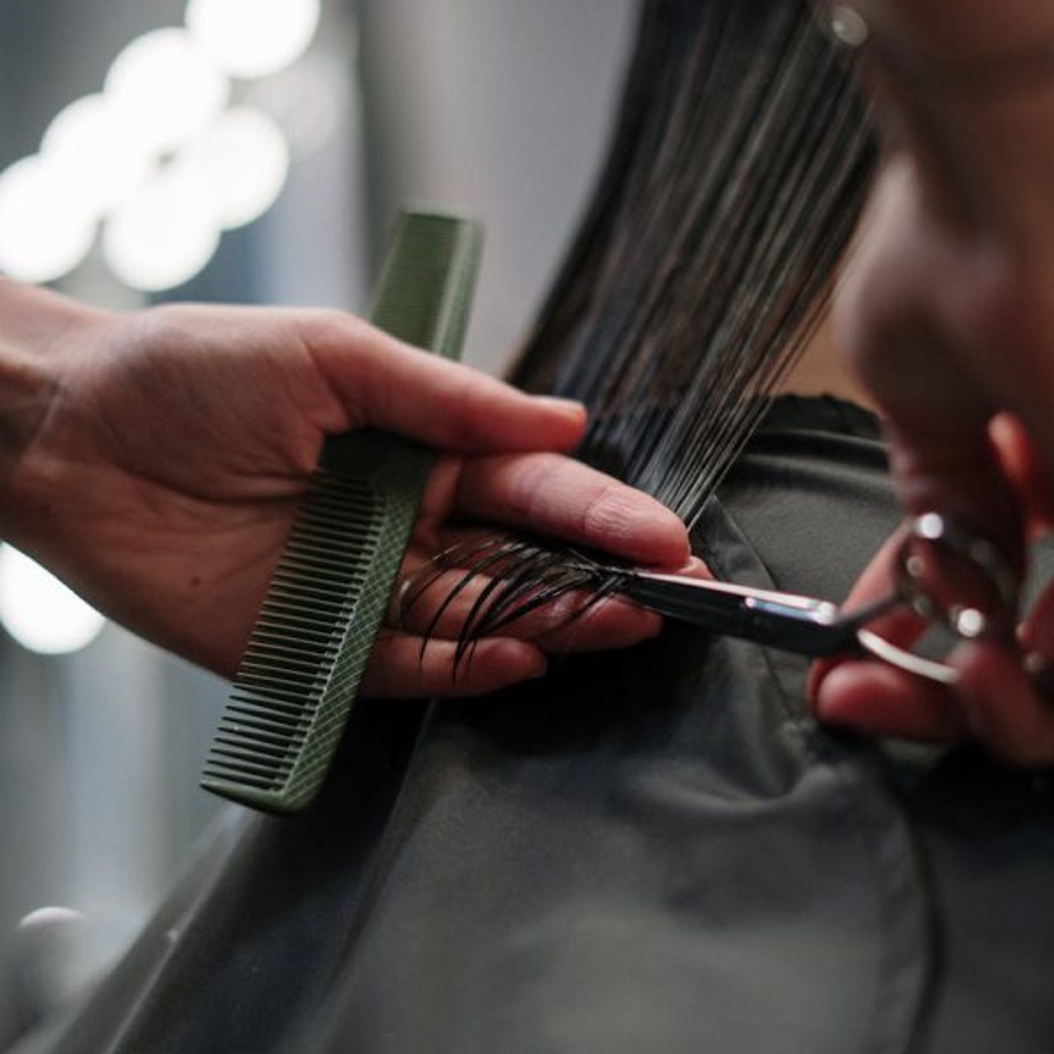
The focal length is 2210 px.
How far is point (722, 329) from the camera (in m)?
0.736
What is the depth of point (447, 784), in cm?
63.8
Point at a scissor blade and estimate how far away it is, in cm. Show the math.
Location: (745, 612)
Opposite edges: (624, 585), (854, 636)
Span in the image = √((854 − 624)² + (636 − 585)²) = 236 px
True span ≈ 6.4 cm
Depth = focal length × true span / span in the image = 2210 × 6.4 / 236 = 59.9 cm
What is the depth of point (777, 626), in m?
0.590
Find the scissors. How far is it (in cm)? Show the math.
Location: (822, 629)
Opposite edges: (619, 591), (1016, 591)
Span in the image = 1016 − 619 = 397 px
True span ≈ 10.1 cm
Depth = focal length × true span / span in the image = 2210 × 10.1 / 397 = 56.2 cm
